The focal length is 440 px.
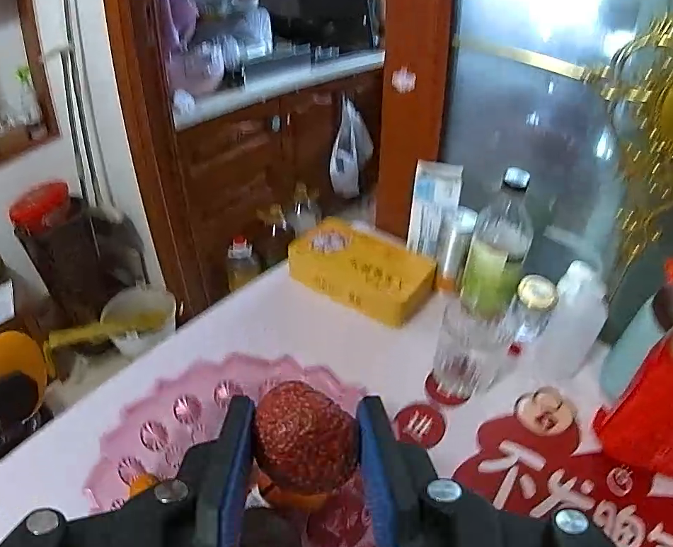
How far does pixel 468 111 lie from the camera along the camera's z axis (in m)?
0.541

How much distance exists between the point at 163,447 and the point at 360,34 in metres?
1.963

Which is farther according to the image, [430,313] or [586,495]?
[430,313]

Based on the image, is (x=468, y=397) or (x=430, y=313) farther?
(x=430, y=313)

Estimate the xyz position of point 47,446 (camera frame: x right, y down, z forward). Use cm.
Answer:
(-31.9, 19.0, 37.4)

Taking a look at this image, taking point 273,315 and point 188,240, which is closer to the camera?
point 273,315

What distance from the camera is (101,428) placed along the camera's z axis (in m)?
0.402

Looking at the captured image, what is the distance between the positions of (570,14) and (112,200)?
139.7 centimetres

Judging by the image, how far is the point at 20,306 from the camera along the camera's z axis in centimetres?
107.7

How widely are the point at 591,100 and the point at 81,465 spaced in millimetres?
712

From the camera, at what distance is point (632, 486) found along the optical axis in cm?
35.3

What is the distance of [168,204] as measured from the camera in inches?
46.36

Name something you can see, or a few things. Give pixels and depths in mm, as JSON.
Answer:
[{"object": "lychee", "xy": [304, 436], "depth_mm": 105}]

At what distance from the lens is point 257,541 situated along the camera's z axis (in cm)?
27.9

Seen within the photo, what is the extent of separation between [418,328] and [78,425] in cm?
42.8

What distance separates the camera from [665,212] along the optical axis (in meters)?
0.416

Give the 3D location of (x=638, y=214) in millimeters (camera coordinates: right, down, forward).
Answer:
(384, -79, 447)

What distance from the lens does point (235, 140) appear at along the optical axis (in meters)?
1.383
